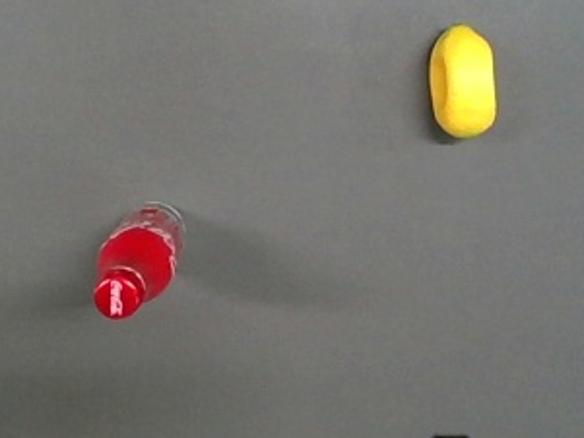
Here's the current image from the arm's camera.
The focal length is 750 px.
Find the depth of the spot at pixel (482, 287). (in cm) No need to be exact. It's 64 cm away.
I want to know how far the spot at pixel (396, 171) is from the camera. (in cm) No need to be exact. Depth: 62 cm.
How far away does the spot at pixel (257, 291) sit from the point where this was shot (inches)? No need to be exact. Approximately 25 in.
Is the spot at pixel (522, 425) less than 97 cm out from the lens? yes
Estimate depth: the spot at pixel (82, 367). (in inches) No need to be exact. It's 25 in away.
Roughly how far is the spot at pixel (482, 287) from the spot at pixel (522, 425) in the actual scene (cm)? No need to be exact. They're about 13 cm apart.
